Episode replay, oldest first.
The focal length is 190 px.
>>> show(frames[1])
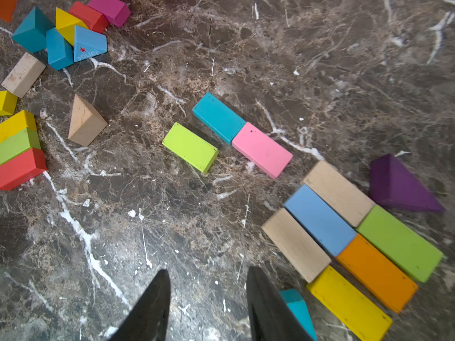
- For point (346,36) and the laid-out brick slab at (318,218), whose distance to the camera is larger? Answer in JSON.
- {"answer": "point (346,36)"}
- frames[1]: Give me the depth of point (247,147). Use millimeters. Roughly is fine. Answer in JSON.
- {"answer_mm": 211}
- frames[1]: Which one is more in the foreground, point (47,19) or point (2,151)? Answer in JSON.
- {"answer": "point (2,151)"}
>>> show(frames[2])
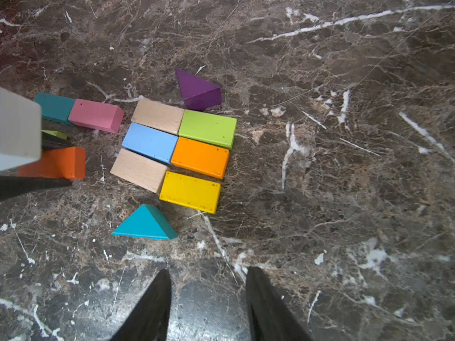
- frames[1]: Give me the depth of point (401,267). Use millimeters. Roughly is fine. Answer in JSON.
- {"answer_mm": 184}
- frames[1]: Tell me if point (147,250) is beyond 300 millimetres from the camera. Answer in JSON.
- {"answer": false}
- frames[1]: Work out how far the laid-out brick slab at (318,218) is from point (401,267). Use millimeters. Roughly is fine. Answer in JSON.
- {"answer_mm": 76}
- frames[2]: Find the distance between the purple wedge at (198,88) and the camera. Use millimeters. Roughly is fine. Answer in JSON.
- {"answer_mm": 203}
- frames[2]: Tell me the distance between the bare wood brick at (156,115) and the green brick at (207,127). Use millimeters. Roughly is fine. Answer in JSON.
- {"answer_mm": 62}
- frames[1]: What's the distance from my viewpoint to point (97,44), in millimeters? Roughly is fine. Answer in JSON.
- {"answer_mm": 257}
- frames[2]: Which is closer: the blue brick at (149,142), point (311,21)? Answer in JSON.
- {"answer": "blue brick at (149,142)"}
